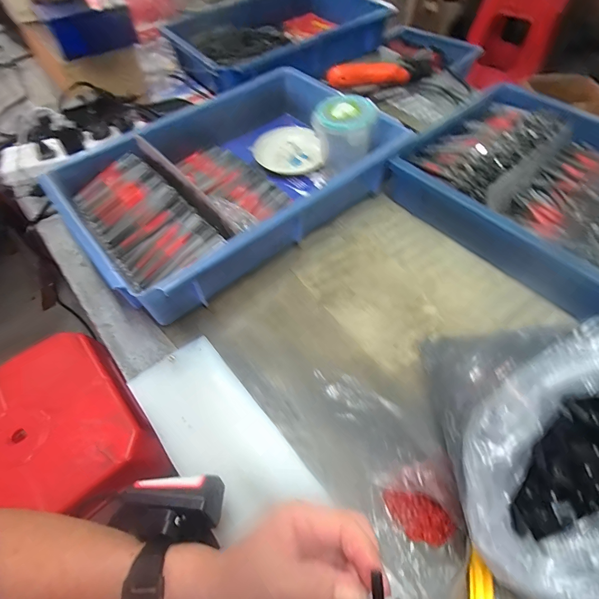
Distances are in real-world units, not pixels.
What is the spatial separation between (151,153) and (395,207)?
36.4 cm

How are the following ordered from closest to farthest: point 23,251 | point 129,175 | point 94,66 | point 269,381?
point 269,381
point 129,175
point 94,66
point 23,251

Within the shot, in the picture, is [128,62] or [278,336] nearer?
[278,336]

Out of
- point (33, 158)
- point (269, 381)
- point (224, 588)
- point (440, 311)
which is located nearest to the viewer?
point (224, 588)

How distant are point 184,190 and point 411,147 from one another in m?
0.318

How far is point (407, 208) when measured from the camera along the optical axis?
53.1cm

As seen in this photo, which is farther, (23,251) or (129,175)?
(23,251)

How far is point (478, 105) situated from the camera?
0.561 meters

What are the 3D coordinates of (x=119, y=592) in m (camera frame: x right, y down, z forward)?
(-0.115, 0.187, 0.228)

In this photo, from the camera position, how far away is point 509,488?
22.4cm

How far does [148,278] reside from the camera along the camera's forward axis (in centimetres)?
40.3

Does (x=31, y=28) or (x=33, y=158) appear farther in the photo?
(x=31, y=28)

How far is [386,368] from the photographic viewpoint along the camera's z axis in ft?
1.282

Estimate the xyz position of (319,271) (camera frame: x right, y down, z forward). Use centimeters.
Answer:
(2.7, -3.6, 46.9)

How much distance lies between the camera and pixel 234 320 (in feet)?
1.394

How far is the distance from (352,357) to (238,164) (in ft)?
1.125

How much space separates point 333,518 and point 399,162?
1.412ft

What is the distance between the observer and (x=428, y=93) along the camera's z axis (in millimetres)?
702

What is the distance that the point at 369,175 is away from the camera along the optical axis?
47.7cm

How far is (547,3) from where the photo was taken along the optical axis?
1466 mm

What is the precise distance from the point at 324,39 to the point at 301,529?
814mm

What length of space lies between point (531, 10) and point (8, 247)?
7.335 ft

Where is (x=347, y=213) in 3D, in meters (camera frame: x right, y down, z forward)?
(0.071, -0.127, 0.526)
